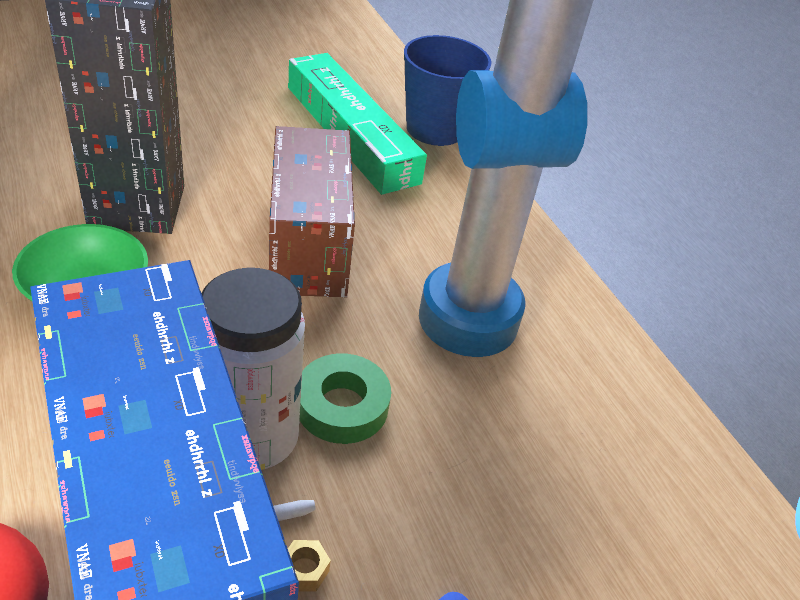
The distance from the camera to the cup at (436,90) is 0.789 m.
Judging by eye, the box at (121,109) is 0.611 m from the camera.
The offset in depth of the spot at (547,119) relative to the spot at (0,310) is -0.107 m.
